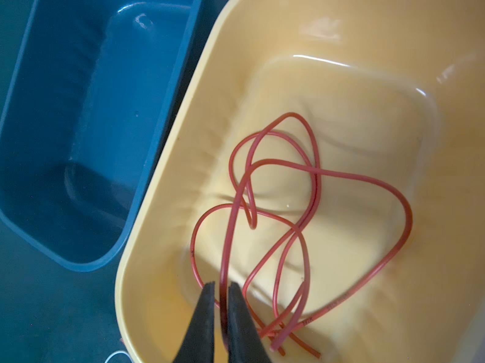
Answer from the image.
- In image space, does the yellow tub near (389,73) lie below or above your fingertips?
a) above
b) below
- a
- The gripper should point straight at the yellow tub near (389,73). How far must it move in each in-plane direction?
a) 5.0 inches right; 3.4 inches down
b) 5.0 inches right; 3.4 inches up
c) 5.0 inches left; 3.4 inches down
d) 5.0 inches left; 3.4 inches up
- b
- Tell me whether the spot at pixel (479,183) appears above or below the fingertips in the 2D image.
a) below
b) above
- b
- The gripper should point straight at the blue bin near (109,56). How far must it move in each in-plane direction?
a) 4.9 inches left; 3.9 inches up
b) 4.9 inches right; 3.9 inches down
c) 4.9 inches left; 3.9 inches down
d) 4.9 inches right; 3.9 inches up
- a
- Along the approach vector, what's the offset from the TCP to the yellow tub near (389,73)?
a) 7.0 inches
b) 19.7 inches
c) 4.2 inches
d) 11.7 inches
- c
